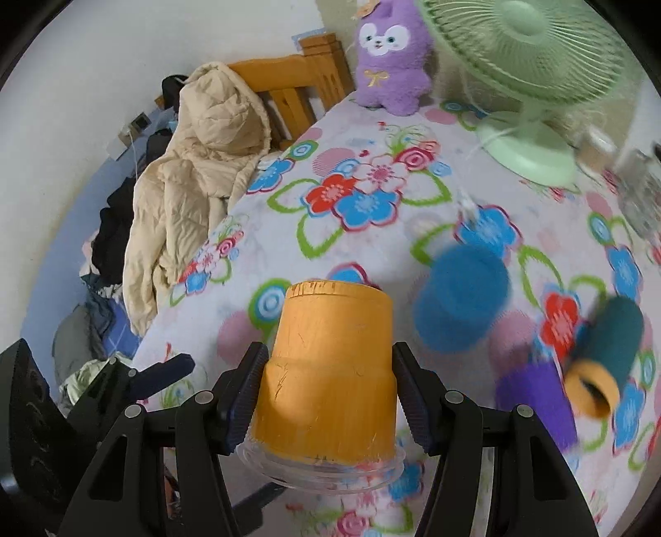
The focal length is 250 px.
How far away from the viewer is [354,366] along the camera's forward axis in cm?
8.8

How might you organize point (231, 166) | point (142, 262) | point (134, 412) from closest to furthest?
1. point (134, 412)
2. point (142, 262)
3. point (231, 166)

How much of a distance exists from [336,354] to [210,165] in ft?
2.05

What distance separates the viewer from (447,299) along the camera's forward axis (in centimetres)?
13.4

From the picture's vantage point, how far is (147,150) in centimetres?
69.6

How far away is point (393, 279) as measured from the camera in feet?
0.77

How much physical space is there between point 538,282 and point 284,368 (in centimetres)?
24.5

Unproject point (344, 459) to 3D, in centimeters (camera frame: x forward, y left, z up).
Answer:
(7.3, -0.6, -6.1)

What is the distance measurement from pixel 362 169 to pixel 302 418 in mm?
305

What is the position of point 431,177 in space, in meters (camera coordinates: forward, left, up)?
(0.274, -0.125, 0.128)

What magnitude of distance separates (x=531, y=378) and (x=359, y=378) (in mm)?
133

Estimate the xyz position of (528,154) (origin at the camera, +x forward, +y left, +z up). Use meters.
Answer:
(0.227, -0.266, 0.170)

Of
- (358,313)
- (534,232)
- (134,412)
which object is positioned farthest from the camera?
(534,232)

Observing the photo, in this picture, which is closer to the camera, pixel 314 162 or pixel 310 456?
pixel 310 456

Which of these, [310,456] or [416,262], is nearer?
[310,456]

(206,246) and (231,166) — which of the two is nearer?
(206,246)

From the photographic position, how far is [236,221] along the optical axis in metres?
0.33

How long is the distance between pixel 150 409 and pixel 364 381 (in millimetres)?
316

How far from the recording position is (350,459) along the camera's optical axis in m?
0.07

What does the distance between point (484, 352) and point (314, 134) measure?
396 millimetres

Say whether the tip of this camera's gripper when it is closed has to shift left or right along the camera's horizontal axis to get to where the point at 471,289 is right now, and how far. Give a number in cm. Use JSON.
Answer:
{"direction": "right", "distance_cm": 8.2}

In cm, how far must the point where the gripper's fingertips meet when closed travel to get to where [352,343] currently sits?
4.0

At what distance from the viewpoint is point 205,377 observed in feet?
0.80

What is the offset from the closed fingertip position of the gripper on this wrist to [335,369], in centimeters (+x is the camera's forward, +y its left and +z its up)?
(-4.3, -0.1, 0.6)

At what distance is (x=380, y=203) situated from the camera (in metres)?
0.28

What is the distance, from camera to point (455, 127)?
306 mm

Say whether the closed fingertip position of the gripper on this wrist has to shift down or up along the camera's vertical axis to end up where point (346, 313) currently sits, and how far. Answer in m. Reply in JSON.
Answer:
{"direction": "up", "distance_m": 0.025}
